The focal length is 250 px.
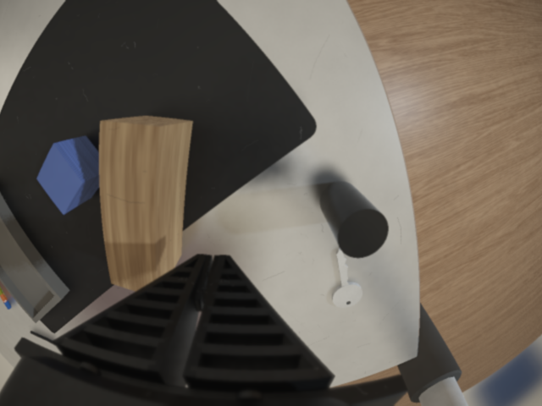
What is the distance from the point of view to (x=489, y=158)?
103.0 centimetres

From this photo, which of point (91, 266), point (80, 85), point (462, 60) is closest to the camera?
point (80, 85)

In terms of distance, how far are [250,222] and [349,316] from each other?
0.123 m

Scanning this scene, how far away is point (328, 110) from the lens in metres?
0.135

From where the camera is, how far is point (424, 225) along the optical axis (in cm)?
116.9

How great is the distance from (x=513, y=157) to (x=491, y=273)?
2.932 ft

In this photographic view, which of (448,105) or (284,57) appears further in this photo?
(448,105)

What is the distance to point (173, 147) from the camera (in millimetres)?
114

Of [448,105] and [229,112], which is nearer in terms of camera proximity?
[229,112]

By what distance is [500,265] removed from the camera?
131.1cm

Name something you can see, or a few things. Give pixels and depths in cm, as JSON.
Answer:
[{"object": "block", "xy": [142, 195], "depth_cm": 10.2}, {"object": "key", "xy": [345, 288], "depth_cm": 17.7}, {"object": "cube", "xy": [70, 172], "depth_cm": 11.2}, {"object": "tray", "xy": [11, 258], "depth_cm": 17.5}, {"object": "cylinder", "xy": [353, 220], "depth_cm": 11.0}]

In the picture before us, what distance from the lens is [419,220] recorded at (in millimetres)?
1157

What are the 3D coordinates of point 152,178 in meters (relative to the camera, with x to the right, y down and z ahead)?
(-0.051, -0.011, 0.100)

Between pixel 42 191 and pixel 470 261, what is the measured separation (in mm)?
1957

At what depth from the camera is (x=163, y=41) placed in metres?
0.117

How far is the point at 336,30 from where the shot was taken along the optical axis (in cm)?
11.7

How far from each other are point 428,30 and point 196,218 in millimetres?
1328

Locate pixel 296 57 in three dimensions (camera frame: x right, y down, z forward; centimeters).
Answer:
(1.5, -8.2, 12.4)
